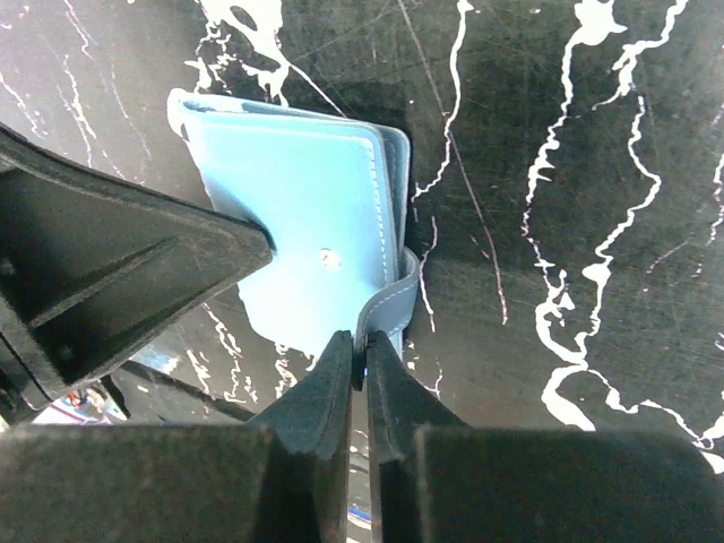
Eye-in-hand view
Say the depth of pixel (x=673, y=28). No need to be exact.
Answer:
Close to 10 centimeters.
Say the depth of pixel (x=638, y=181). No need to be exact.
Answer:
Close to 12 centimeters.
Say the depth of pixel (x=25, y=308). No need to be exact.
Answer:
Close to 13 centimeters.
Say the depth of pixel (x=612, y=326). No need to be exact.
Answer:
Close to 15 centimeters.
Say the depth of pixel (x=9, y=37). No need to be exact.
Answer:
Close to 19 centimeters.
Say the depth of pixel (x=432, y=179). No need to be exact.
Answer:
Close to 15 centimeters.
